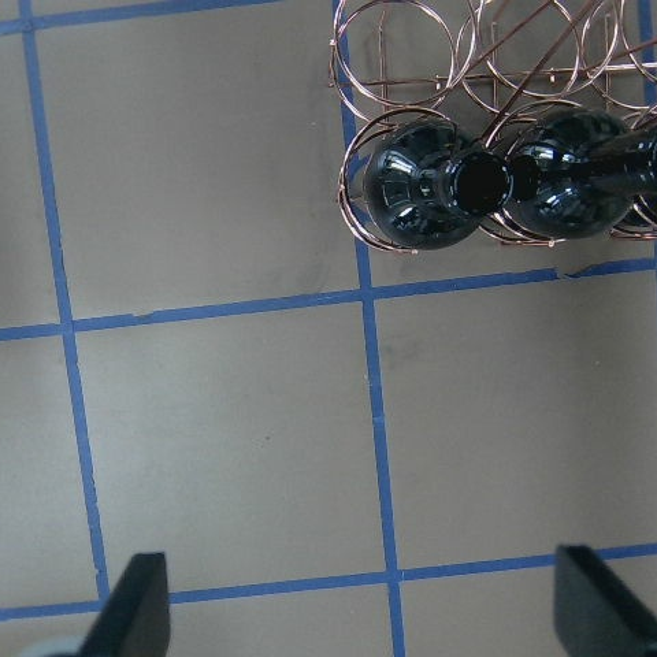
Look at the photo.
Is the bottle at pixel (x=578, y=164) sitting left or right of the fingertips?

right

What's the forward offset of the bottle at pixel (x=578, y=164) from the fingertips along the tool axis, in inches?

6.9 inches

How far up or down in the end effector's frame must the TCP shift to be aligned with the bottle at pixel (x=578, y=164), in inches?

up by 4.8 inches

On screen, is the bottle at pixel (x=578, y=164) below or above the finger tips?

above

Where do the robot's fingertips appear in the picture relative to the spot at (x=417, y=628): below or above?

above

